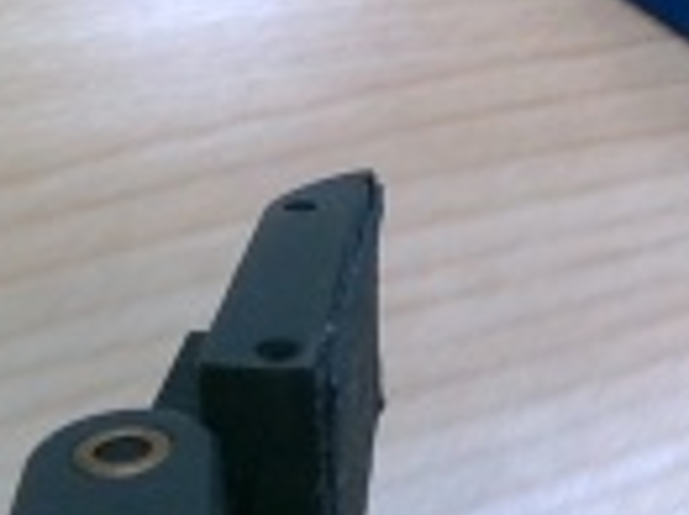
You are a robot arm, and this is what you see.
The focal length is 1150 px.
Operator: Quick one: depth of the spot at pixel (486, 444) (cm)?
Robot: 13.7
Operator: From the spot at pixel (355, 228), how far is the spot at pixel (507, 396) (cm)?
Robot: 5.6
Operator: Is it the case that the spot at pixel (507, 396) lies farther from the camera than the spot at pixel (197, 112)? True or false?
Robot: False.
